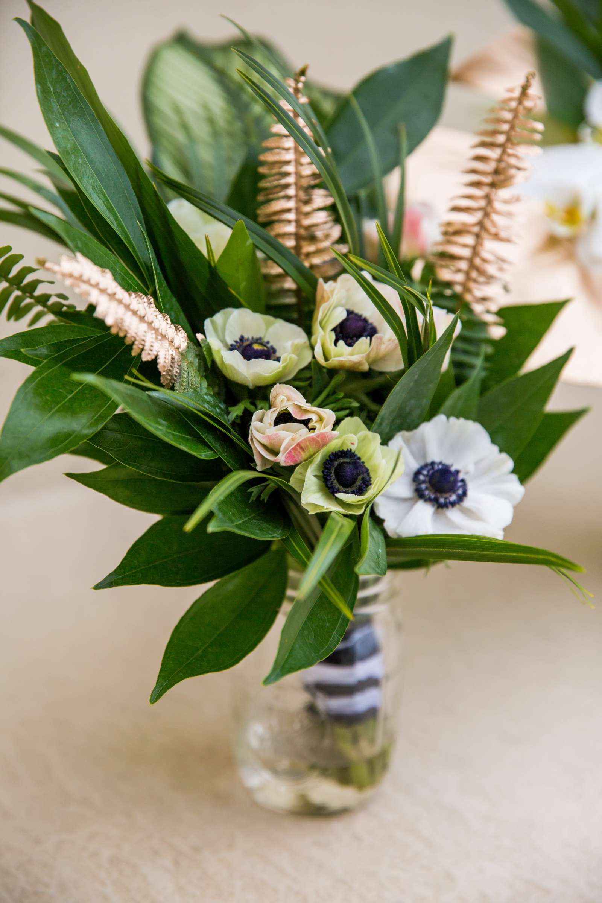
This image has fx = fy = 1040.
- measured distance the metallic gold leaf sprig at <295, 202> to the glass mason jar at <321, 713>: 27.5 centimeters.
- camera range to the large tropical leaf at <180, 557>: 48.8 centimeters.
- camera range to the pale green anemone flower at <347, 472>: 43.6 centimeters.
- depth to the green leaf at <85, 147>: 43.7 centimeters.
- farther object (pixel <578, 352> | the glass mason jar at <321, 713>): Pixel <578, 352>.
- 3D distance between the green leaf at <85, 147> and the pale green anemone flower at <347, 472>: 17.5 centimeters.
